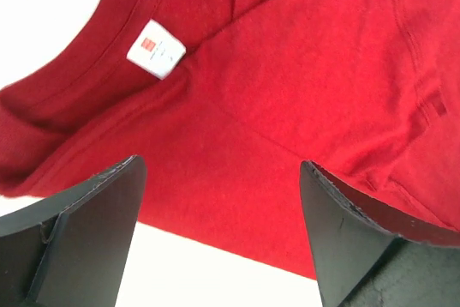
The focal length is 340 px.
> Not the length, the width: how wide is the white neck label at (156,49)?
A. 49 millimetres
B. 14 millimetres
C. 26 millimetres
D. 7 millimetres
C.
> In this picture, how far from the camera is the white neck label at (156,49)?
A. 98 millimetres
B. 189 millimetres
B.
